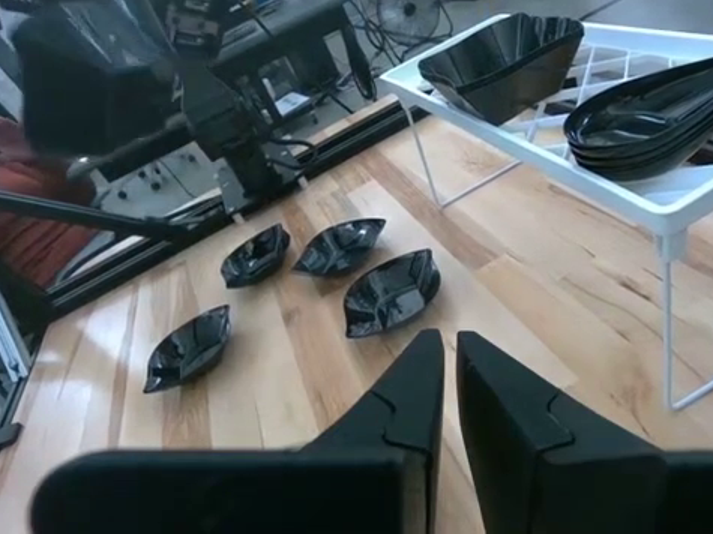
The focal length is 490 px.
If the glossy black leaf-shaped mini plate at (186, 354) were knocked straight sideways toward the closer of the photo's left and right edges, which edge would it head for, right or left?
left
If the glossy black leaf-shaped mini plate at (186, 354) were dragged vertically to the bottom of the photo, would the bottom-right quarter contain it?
no
